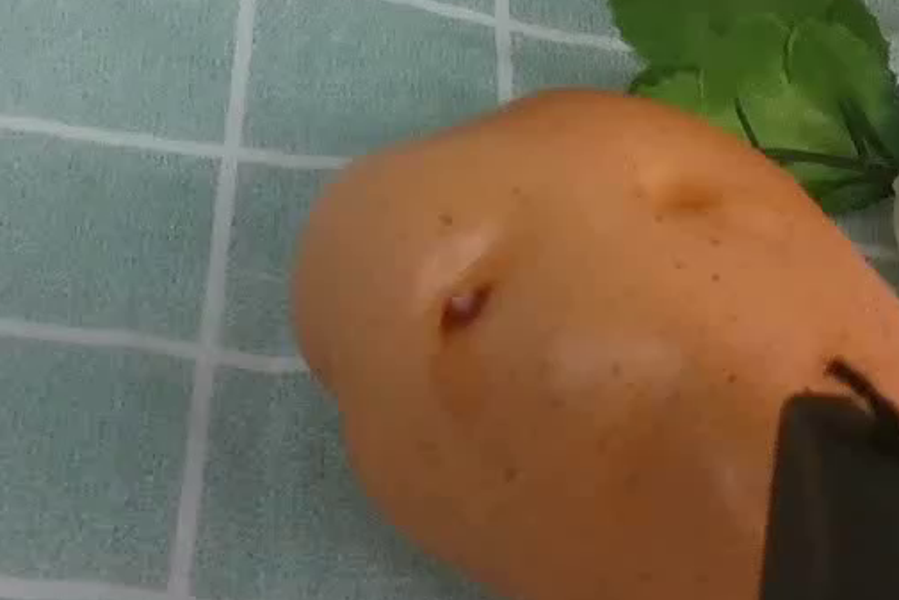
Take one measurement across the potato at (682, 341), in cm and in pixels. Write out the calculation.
Actual span ≈ 6.4 cm
Opposite edges: (439, 556), (825, 216)
Apparent span = √((825 - 439)² + (556 - 216)²) = 514 px
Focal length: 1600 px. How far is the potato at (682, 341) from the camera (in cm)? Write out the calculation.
Distance = focal length × actual span / apparent span = 1600 × 6.4 / 514 = 19.9 cm
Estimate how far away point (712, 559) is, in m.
0.174
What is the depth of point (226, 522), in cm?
21.9
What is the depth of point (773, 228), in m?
0.197
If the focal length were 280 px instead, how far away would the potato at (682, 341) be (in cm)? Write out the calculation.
Distance = focal length × actual span / apparent span = 280 × 6.4 / 514 = 3.5 cm
